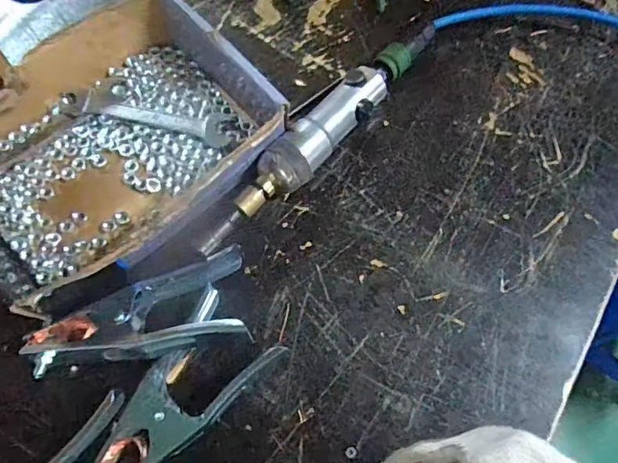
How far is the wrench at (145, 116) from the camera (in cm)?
42.5
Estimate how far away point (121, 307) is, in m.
0.35
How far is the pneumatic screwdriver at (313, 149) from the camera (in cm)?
42.2
